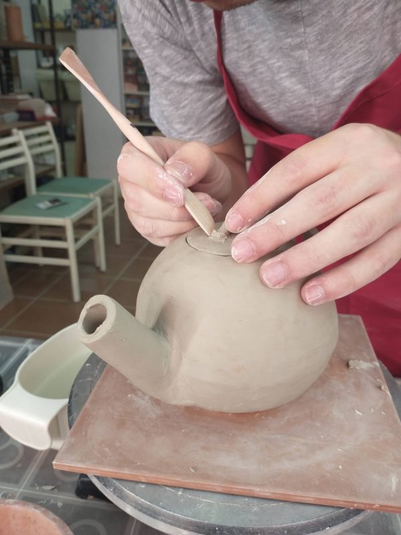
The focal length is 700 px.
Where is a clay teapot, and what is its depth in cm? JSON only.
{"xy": [212, 331], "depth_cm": 52.4}
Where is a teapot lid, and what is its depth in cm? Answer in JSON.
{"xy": [210, 243], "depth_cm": 56.4}
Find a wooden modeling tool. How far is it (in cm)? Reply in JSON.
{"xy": [134, 135], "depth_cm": 54.6}
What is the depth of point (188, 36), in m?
0.712
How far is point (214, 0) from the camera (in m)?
0.549
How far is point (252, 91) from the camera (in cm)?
71.6
